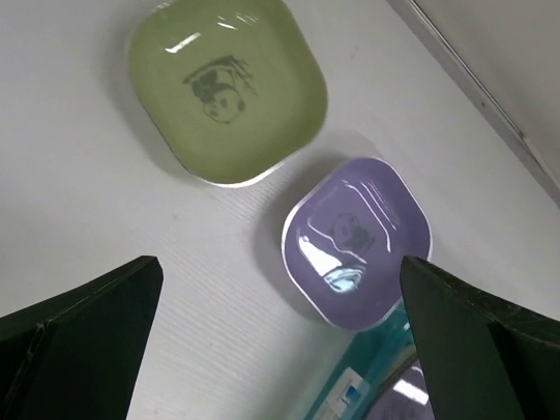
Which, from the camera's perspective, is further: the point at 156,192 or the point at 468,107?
the point at 468,107

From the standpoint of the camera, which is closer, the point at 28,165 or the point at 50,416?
the point at 50,416

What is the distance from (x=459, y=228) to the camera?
1.508 feet

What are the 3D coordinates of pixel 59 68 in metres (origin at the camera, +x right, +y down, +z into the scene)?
(-0.161, -0.103, 0.302)

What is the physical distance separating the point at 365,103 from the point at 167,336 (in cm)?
28.6

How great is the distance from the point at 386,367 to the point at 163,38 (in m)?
0.323

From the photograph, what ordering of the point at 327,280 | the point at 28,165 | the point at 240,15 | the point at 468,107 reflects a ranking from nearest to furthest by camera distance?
the point at 28,165, the point at 240,15, the point at 327,280, the point at 468,107

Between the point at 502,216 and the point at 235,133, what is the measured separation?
0.349 metres

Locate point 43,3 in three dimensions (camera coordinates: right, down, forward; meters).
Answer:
(-0.169, -0.148, 0.297)

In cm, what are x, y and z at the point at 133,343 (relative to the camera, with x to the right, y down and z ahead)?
(-4.6, 4.2, 12.6)

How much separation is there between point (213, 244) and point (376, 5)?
286 mm

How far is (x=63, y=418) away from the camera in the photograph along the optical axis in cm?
8.9

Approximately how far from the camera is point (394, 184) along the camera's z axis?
1.267 feet

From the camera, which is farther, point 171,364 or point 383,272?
point 383,272

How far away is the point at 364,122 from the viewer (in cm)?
40.5

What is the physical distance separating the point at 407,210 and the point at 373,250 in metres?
0.053

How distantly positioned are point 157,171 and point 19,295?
5.31 inches

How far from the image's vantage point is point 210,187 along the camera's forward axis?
13.68 inches

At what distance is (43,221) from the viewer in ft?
0.988

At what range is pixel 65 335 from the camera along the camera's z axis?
9.1 cm

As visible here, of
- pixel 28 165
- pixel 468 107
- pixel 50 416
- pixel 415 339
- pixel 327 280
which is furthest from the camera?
pixel 468 107

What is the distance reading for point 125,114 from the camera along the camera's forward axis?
0.320 meters

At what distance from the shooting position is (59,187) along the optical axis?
30.4 centimetres
